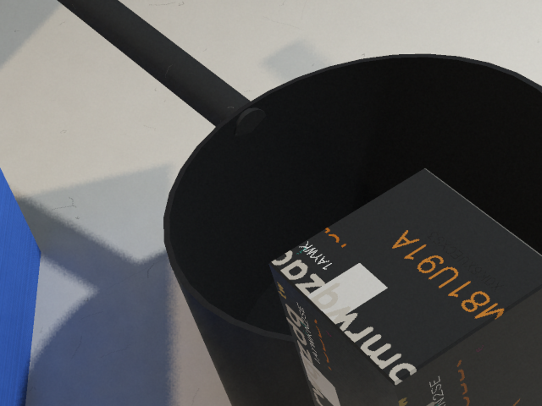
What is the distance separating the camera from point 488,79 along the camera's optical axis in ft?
2.150

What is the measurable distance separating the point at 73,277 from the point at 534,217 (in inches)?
10.87

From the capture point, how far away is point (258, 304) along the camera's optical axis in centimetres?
72.1

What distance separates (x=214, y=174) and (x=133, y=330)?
120mm

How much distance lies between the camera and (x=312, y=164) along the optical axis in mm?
711

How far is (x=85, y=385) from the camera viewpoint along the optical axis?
711 mm

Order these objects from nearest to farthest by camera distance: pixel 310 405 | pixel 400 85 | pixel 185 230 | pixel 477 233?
pixel 477 233
pixel 310 405
pixel 185 230
pixel 400 85

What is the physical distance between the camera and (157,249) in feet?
2.565

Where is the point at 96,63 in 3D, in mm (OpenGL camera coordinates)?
(-127, 102, -951)

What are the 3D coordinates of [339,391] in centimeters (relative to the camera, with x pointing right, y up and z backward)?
(2.3, -6.4, -44.2)

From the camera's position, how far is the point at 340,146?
71.0 centimetres

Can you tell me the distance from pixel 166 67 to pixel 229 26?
25.3 centimetres

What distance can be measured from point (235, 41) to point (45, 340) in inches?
11.34

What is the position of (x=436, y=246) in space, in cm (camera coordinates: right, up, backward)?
(5.4, -1.4, -42.2)

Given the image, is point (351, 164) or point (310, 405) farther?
point (351, 164)

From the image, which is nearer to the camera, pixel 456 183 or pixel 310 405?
pixel 310 405

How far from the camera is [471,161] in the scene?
0.702m

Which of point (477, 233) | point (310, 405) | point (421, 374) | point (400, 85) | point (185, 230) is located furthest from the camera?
point (400, 85)

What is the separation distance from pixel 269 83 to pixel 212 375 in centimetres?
25.7

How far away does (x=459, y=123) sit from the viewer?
68.8 cm

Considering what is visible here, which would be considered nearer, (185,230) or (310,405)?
(310,405)

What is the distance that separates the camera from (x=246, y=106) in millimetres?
671

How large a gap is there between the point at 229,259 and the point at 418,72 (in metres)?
0.140
